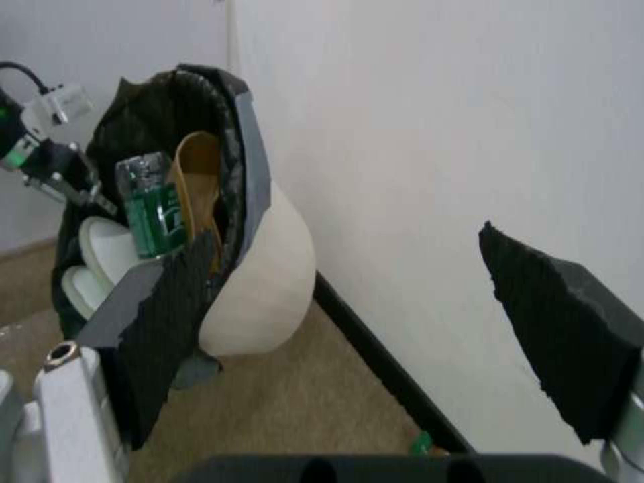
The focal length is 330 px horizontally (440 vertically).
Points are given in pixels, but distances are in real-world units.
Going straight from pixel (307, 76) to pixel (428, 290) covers 33.6 cm.
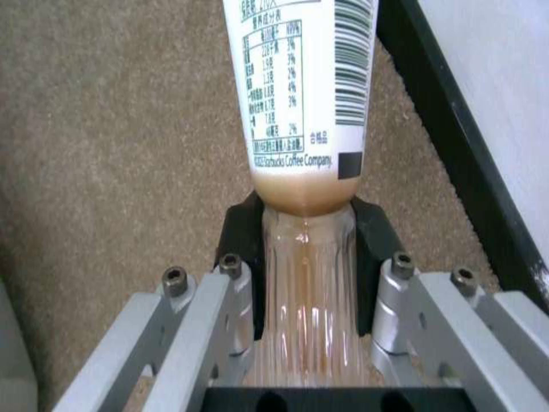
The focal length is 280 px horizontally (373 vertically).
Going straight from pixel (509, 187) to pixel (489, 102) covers 5.4 cm.
